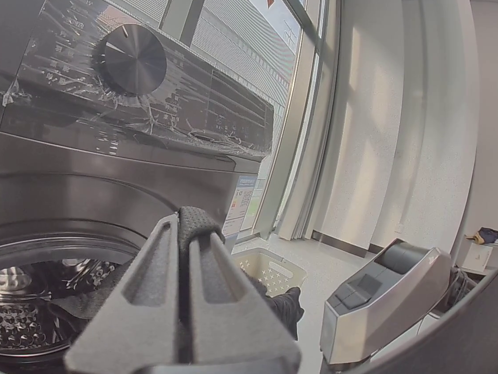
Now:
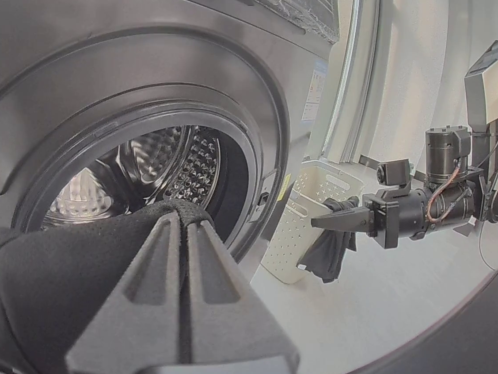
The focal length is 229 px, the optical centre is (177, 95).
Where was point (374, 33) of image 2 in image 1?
[329, 112]
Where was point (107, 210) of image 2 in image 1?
[24, 287]
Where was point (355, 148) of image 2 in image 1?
[307, 225]
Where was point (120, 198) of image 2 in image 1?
[39, 279]
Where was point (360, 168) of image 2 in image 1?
[312, 244]
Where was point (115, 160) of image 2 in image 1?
hidden
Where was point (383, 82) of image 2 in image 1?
[336, 159]
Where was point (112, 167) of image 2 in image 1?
hidden
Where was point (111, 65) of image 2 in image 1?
out of view
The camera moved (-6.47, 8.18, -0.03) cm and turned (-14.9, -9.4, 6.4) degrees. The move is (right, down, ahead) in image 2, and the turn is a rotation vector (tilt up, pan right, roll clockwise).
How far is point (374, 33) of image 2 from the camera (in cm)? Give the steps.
Match in image 1: (329, 112)
Lens distortion: too large to triangulate
Depth ≈ 168.4 cm
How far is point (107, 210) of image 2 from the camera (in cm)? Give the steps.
Match in image 1: (24, 287)
Lens distortion: too large to triangulate
Depth ≈ 54.7 cm
